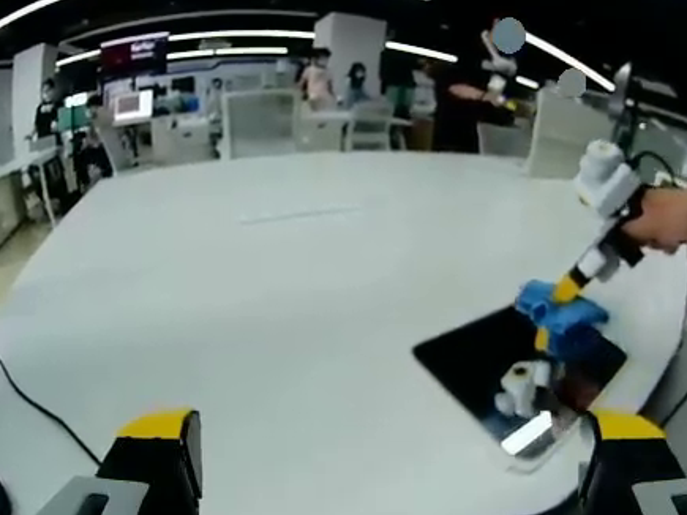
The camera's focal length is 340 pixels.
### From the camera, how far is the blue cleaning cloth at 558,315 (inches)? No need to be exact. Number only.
13

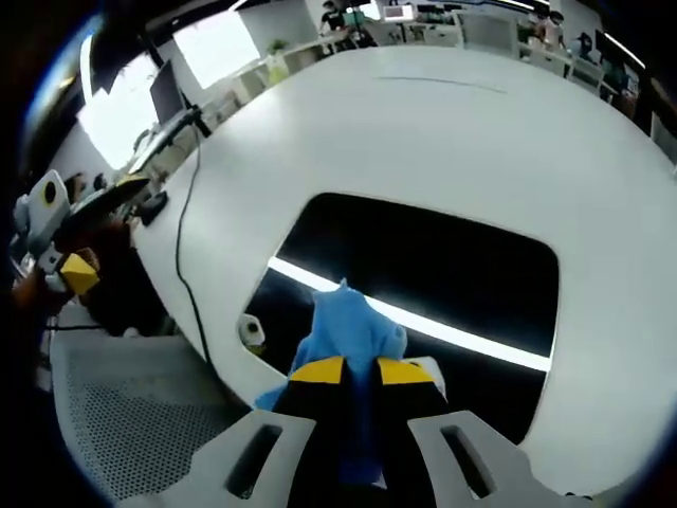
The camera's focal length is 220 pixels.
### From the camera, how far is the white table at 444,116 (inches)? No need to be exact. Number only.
9

